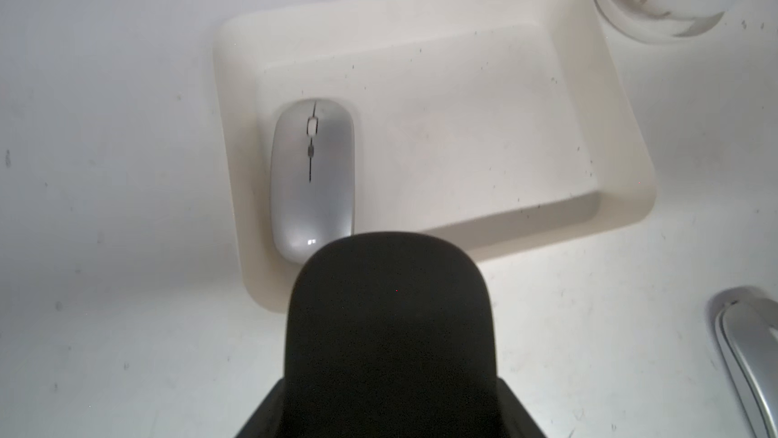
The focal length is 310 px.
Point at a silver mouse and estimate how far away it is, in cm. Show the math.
Location: (312, 146)
Endpoints: (270, 181), (354, 181)
Span in pixels = 354 - 270 = 84 px
Real span ≈ 5.5 cm
Distance = focal length × real span / span in pixels = 310 × 5.5 / 84 = 20.3 cm
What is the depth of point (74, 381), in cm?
20.0
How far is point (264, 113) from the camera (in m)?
0.238
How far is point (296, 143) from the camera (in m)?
0.209
